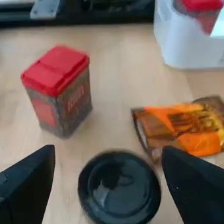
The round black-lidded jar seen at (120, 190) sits 1.8 centimetres from the gripper's fingertips.
